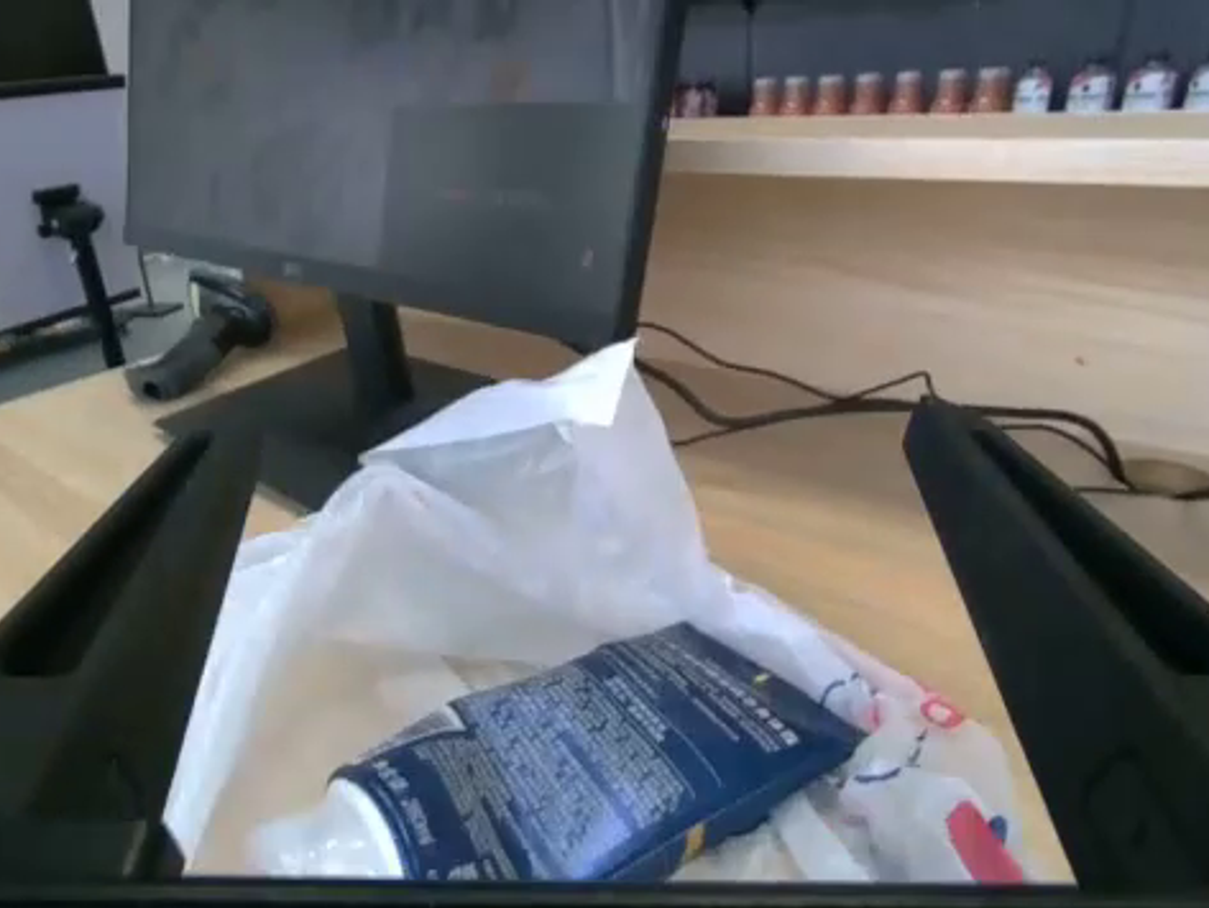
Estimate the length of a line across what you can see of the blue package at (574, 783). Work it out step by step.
Real size ≈ 12.3 cm
Edge pixels: (401, 848), (806, 698)
Apparent size = √((806 − 401)² + (848 − 698)²) = 432 px
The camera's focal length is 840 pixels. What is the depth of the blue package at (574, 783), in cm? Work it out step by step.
Depth = focal length × real size / apparent size = 840 × 12.3 / 432 = 23.9 cm
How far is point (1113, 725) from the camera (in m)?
0.08
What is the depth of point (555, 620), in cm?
29.1
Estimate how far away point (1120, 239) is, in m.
0.39
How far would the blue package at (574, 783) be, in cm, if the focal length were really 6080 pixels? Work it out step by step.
Depth = focal length × real size / apparent size = 6080 × 12.3 / 432 = 173.1 cm
